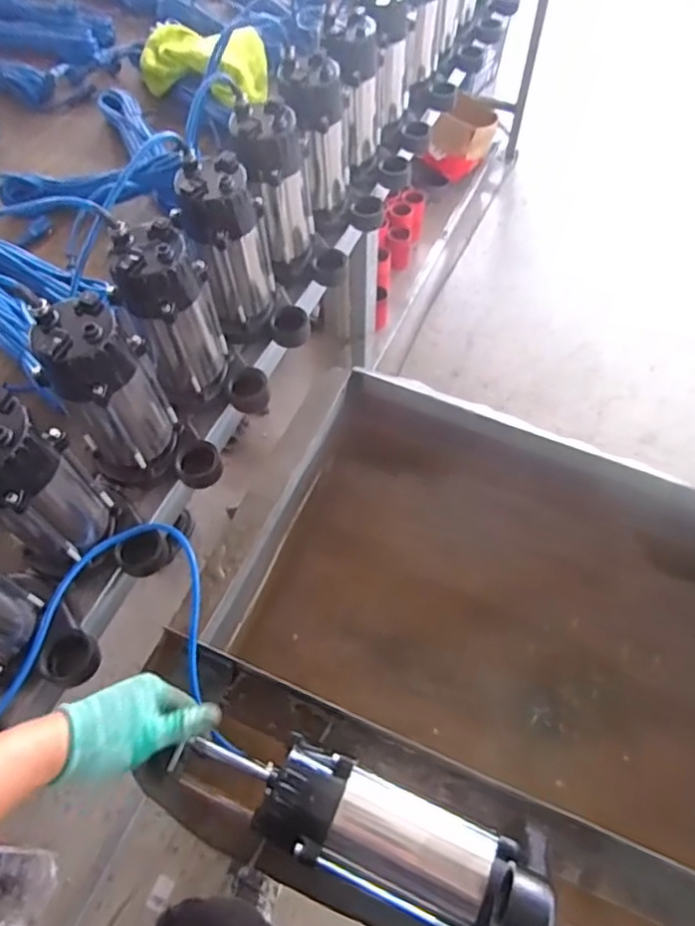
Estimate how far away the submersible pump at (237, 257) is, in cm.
80.4
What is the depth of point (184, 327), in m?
0.696
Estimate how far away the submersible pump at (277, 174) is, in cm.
87.6
